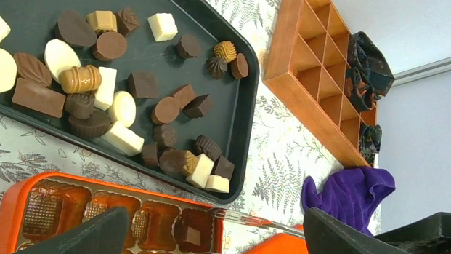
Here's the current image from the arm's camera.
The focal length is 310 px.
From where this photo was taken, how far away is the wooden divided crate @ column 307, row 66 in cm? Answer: Close to 56.0 cm.
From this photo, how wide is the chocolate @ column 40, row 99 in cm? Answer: I'd put it at 2.0 cm.
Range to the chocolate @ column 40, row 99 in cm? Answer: 24.7 cm from the camera.
